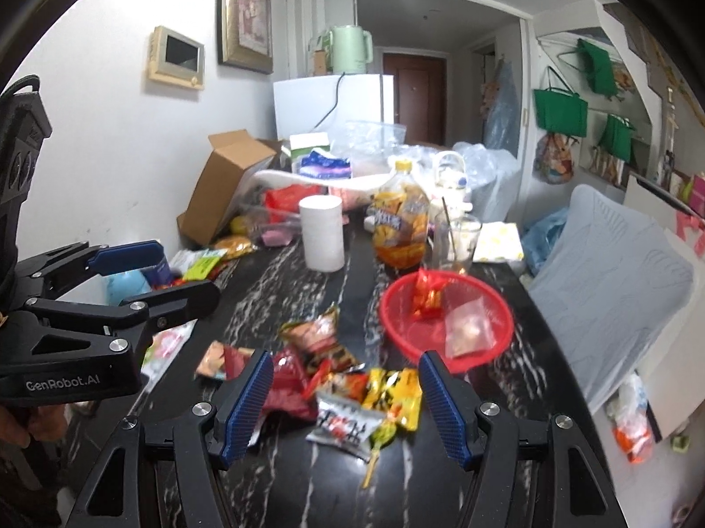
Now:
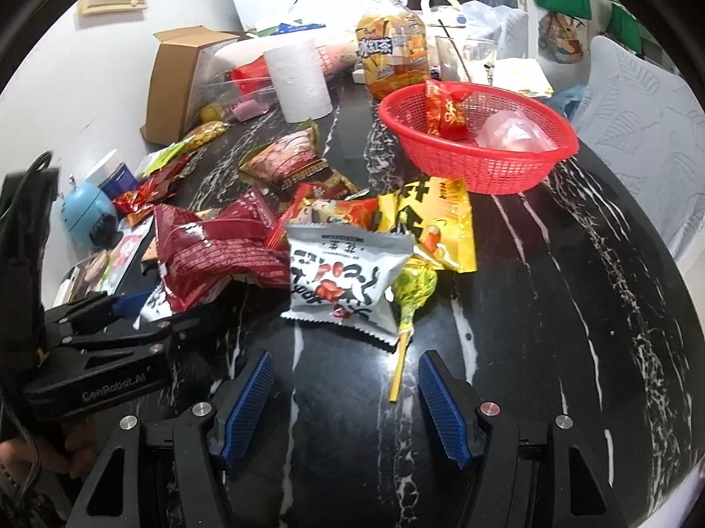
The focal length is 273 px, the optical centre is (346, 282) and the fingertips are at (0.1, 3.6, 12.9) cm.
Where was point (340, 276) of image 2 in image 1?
[345, 425]
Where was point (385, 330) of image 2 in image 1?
[365, 453]
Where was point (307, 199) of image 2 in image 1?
[330, 373]
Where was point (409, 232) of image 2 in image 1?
[385, 404]
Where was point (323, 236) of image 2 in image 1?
[338, 402]
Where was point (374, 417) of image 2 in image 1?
[354, 495]
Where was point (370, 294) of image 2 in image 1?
[360, 437]
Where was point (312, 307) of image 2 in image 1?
[325, 435]
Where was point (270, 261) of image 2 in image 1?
[303, 407]
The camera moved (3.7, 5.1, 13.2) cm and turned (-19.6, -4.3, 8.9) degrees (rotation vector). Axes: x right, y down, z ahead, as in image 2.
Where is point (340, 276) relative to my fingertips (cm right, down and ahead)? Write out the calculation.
In image 1: (345, 425)
Lens distortion: too large to triangulate
Depth by eye ≈ 13.9 cm
Right of the camera = (x - centre x) × depth / focal length = (340 - 346) × 13.9 / 273 = -0.3 cm
Down from the camera = (y - centre y) × depth / focal length = (276 - 282) × 13.9 / 273 = -0.3 cm
Offset = (right, down, depth) - fingertips = (-0.3, -0.3, 13.9) - (0.1, 3.6, 12.9) = (-0.4, -3.9, 1.0) cm
Between the fingers? no
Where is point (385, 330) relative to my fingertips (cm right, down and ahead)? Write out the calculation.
In image 1: (365, 453)
Lens distortion: too large to triangulate
Depth by eye ≈ 14.1 cm
Right of the camera = (x - centre x) × depth / focal length = (385 - 346) × 14.1 / 273 = 2.0 cm
Down from the camera = (y - centre y) × depth / focal length = (330 - 282) × 14.1 / 273 = 2.5 cm
Offset = (right, down, depth) - fingertips = (2.0, 2.5, 14.1) - (0.1, 3.6, 12.9) = (1.9, -1.1, 1.2) cm
Between the fingers? maybe
